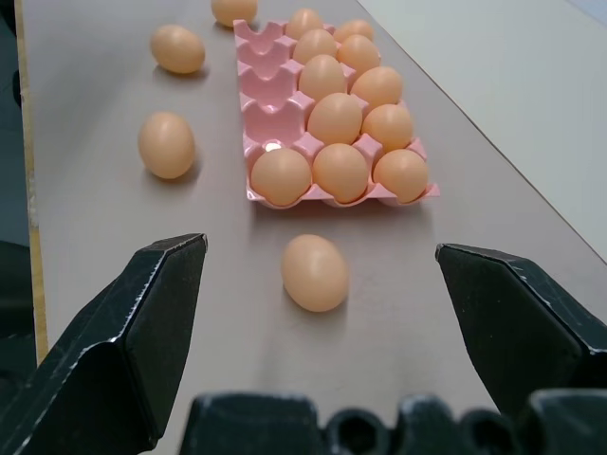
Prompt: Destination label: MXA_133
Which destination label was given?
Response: MXA_133

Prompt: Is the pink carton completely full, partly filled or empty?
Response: Partly filled

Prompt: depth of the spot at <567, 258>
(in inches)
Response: 11.1

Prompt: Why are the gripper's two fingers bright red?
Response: The gripper's fingers aren't red; they are black.

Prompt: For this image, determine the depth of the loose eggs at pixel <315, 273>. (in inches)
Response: 8.2

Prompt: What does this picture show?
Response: A black gripper is over a grey surface with a pink carton holding brown eggs and a few more eggs lying outside it.

